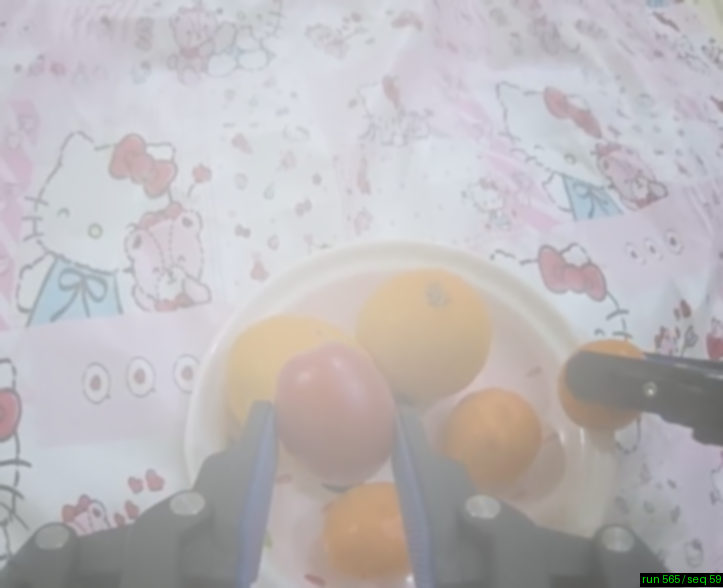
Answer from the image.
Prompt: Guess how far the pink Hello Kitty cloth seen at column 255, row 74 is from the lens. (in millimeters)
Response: 292

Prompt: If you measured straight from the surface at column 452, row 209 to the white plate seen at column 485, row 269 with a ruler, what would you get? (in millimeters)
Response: 49

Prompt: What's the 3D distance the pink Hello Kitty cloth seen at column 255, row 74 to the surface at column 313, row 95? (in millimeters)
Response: 49

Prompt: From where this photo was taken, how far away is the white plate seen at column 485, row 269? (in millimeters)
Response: 237

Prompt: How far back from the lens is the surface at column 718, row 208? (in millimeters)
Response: 284

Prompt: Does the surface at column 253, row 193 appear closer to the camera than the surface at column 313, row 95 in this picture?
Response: Yes.

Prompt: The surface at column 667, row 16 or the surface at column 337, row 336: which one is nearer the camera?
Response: surface at column 337, row 336

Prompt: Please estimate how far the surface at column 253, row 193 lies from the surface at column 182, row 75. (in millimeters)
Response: 130

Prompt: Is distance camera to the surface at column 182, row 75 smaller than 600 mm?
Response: Yes.

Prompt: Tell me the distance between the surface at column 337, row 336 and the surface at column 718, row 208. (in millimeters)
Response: 330

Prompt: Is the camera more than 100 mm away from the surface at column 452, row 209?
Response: Yes.

